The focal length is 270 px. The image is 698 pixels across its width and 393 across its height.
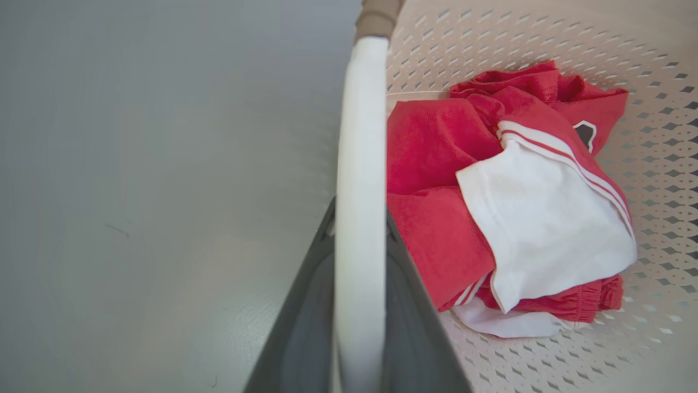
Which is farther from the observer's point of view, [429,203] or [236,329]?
[236,329]

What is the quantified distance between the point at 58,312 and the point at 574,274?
1.105 ft

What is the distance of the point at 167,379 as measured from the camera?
0.179 m

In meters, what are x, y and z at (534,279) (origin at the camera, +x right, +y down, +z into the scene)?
(0.122, 0.060, 0.171)

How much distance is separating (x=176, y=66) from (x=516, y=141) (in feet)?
0.719

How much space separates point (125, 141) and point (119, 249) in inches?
2.80

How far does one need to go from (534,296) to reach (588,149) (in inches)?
4.34

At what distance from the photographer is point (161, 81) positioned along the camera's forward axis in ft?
0.568

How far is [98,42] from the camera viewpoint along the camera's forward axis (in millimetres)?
162

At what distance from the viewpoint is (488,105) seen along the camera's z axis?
0.167 meters

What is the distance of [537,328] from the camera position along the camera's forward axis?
0.185m

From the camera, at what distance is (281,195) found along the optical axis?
196mm

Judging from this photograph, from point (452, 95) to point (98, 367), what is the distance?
31.0 cm

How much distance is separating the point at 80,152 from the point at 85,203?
33 mm

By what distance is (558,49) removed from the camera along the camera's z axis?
172mm

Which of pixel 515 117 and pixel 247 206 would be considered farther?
pixel 247 206

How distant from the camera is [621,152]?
204 mm

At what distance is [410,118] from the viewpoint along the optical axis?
0.159 metres

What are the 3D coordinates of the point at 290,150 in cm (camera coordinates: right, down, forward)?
(-4.2, -2.8, 19.7)

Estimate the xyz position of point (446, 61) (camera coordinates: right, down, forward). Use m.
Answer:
(0.063, -0.081, 0.170)
